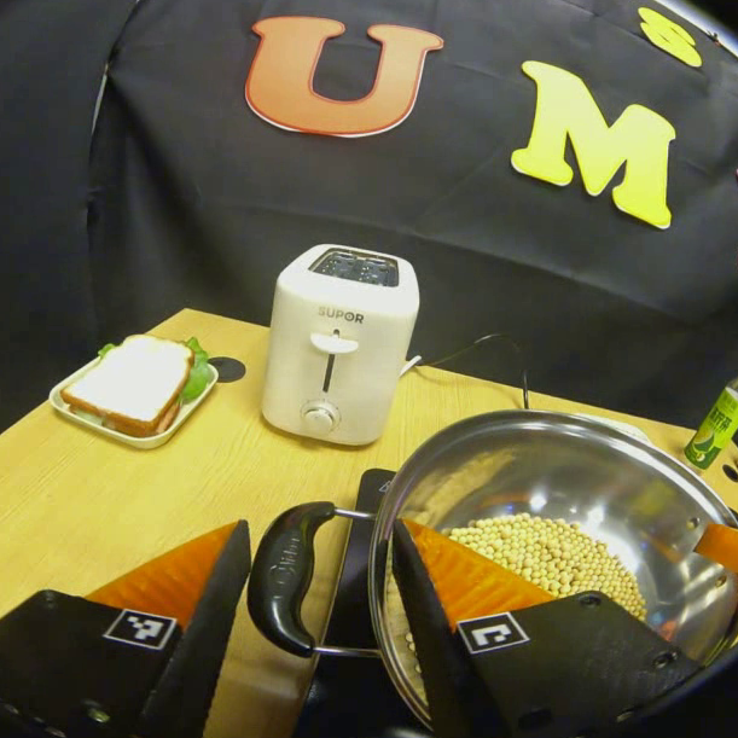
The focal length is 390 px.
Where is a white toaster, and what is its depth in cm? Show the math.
Position in the image: (346, 291)
Opposite edges: (270, 330), (405, 357)
Apparent size = √((405 − 270)² + (357 − 330)²) = 138 px
Physical size ≈ 11.1 cm
Distance = focal length × physical size ÷ apparent size = 390 × 11.1 ÷ 138 = 31.4 cm
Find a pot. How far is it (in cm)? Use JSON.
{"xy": [545, 464], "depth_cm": 21.7}
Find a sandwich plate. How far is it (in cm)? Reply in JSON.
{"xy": [73, 416], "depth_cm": 27.2}
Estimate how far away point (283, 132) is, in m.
0.471
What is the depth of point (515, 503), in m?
0.220
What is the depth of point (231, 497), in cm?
26.4
